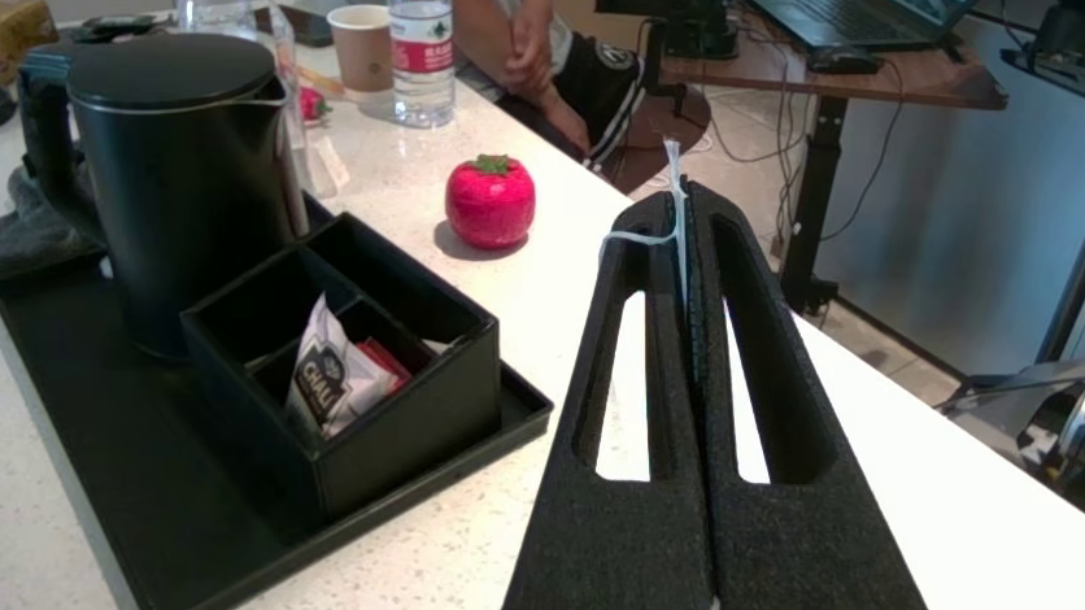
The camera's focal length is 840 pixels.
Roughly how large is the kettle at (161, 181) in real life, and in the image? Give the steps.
Real size ~ 20.7 cm
Endpoints: (150, 36), (176, 358)
Size in pixels = sqrt((176 - 150)**2 + (358 - 36)**2) = 323 px
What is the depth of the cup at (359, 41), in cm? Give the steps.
Real size ~ 9.3 cm
Endpoints: (358, 5), (362, 90)
Size in pixels = sqrt((362 - 358)**2 + (90 - 5)**2) = 85 px
Depth = focal length * real size / size in pixels = 840 * 9.3 / 85 = 91.9 cm
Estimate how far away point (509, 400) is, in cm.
53.3
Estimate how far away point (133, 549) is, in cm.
43.2
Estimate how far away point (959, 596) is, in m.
0.443
